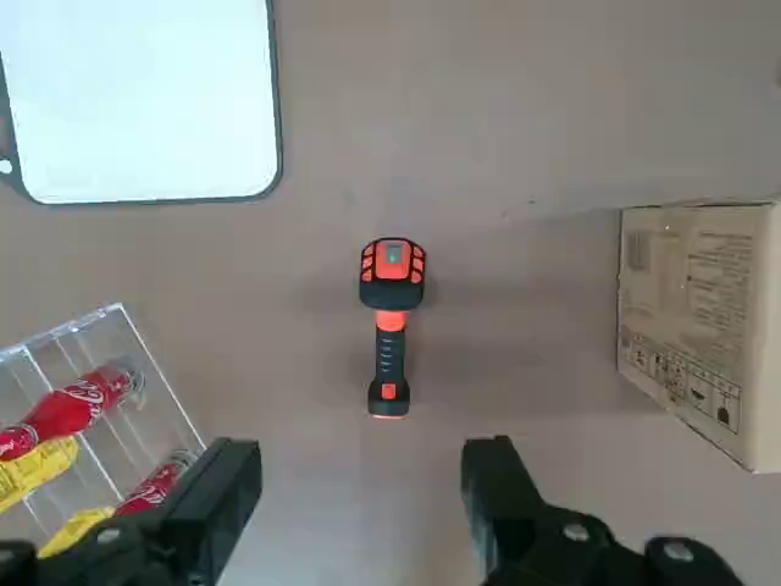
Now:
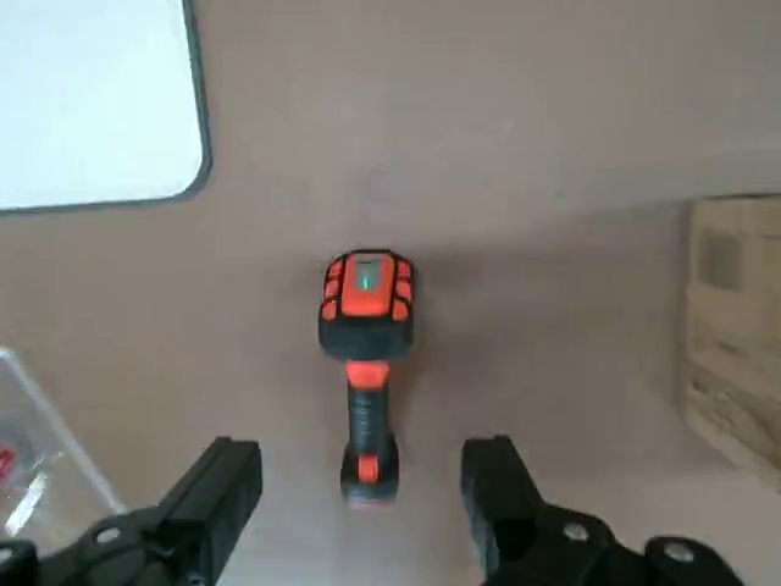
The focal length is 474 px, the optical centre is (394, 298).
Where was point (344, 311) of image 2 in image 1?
[378, 276]
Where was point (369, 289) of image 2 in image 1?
[394, 262]
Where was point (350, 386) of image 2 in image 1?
[378, 329]
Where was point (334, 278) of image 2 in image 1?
[369, 256]
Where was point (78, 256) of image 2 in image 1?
[180, 236]
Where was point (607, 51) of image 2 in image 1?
[564, 104]
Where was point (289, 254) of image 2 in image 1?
[334, 239]
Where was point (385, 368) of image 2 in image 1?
[403, 317]
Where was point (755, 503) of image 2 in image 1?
[672, 437]
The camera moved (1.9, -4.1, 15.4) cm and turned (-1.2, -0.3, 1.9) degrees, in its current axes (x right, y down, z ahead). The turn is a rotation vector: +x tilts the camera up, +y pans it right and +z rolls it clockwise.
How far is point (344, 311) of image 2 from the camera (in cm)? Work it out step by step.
Match in image 1: (378, 276)
Lens distortion: small
Corrected for the turn = (378, 276) rotated by (1.2, 0.3, -1.9) degrees = (380, 267)
Disparity in y = 267 - 311 = -44 px
Pixels from centre = 267 - 298 = -31 px
Depth = (focal length * move down - pixels from centre * move ahead) / disparity = (474 * (-4.1) - (-31) * 15.4) / (-44) = (-1943.4 - (-477.4)) / (-44) = -1466 / (-44) = 33.3 cm
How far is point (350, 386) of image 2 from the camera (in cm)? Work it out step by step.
Match in image 1: (378, 329)
Lens distortion: small
Corrected for the turn = (378, 329) rotated by (1.2, 0.3, -1.9) degrees = (381, 320)
Disparity in y = 320 - 386 = -66 px
Pixels from centre = 320 - 298 = 22 px
Depth = (focal length * move down - pixels from centre * move ahead) / disparity = (474 * (-4.1) - 22 * 15.4) / (-66) = (-1943.4 - 338.8) / (-66) = -2282.2 / (-66) = 34.6 cm
